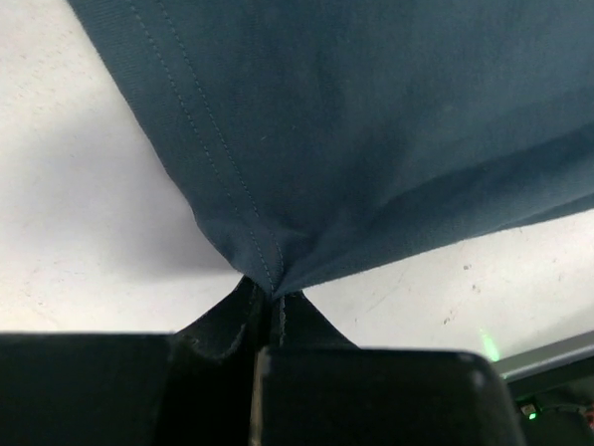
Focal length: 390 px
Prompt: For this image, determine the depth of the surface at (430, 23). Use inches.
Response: ~4.1 inches

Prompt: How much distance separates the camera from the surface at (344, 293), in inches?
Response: ~6.7 inches

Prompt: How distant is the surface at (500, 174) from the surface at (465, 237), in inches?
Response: ~1.1 inches

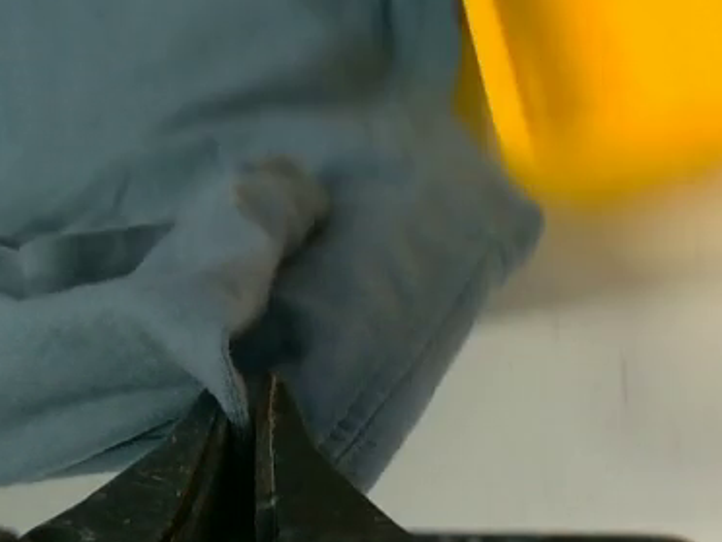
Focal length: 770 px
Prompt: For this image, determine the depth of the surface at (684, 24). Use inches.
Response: ~13.9 inches

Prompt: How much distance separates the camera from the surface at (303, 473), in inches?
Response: ~3.8 inches

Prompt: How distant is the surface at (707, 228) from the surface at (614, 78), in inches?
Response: ~3.2 inches

